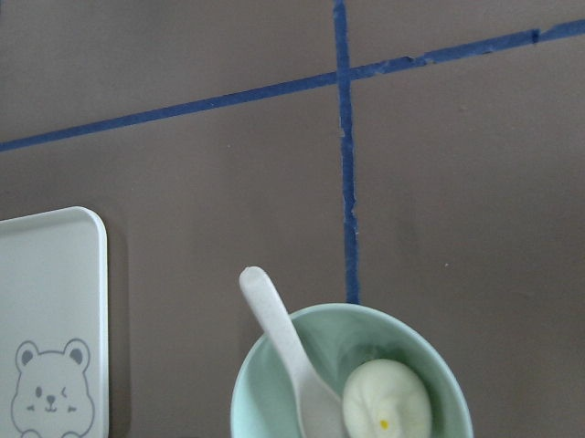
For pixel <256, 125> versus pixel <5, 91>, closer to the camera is pixel <256, 125>.
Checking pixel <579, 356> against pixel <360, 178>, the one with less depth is pixel <579, 356>.
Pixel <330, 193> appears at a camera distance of 315 millimetres.
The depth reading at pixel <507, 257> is 265 millimetres.
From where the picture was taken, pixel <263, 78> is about 349 millimetres away.
